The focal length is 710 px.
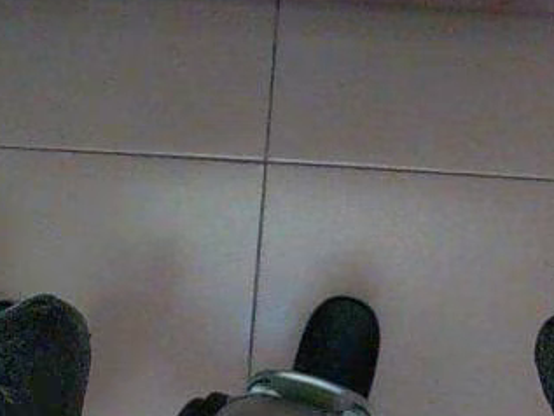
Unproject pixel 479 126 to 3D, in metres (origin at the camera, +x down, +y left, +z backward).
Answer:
(-0.070, -0.177, -0.630)

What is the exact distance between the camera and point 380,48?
63.8 centimetres

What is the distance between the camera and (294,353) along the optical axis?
0.628 meters

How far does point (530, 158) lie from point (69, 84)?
42.0cm

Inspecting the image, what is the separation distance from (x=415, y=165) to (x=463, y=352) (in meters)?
0.171

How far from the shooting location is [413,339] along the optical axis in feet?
2.045

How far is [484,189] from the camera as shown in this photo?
2.057ft

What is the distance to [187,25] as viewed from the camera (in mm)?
651

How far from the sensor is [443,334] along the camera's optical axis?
0.622 m

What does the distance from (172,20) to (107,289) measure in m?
0.252

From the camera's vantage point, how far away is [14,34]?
664 millimetres

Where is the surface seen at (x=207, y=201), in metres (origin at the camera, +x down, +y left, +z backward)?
(-0.005, 0.064, -0.647)

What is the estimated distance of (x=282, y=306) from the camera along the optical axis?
63.4 centimetres

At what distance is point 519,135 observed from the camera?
2.059ft

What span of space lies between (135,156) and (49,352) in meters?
0.583

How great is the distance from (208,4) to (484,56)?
0.811 feet

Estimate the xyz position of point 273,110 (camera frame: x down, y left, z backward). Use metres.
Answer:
(-0.085, 0.004, -0.644)

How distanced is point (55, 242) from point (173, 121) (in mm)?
158
